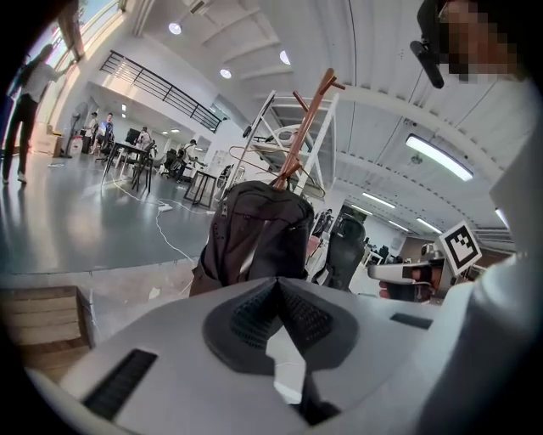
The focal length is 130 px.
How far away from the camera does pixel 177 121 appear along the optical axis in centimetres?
399.6

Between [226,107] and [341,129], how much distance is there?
556.5 centimetres

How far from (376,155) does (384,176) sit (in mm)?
734

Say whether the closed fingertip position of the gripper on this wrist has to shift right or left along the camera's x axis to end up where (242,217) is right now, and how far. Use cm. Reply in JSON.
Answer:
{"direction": "left", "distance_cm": 8.7}

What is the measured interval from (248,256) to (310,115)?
526 mm

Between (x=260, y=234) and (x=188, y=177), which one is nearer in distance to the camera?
(x=260, y=234)

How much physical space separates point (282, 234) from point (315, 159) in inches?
26.34

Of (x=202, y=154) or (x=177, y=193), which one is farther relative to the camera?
(x=202, y=154)

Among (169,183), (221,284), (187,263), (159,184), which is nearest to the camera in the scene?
(221,284)

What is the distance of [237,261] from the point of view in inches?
11.66

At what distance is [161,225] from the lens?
1.263 meters

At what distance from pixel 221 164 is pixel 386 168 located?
5.664 m

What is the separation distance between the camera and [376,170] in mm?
2918

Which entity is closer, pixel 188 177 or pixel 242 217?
pixel 242 217

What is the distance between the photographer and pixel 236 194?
304mm

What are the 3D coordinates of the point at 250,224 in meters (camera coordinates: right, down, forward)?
(-0.059, 0.021, 0.324)

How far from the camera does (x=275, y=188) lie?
37.9 centimetres

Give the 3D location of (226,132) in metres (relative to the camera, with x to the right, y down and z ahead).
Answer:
(-2.153, -3.850, 5.104)

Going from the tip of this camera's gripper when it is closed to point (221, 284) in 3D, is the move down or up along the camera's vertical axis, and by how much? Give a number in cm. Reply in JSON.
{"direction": "down", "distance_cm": 9.7}

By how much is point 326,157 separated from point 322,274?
144.9cm

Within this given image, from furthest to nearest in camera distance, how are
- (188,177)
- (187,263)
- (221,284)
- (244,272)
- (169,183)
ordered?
(188,177)
(169,183)
(187,263)
(244,272)
(221,284)

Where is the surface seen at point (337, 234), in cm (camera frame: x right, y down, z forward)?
(57.8, 16.1, 109.0)

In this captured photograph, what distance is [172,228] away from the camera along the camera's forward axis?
1.331 metres

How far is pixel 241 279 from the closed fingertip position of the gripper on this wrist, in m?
0.236

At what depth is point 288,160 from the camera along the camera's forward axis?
0.418 meters

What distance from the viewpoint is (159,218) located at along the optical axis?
135.5cm

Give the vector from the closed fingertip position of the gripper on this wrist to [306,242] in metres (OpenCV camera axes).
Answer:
(0.091, 0.025, 0.263)
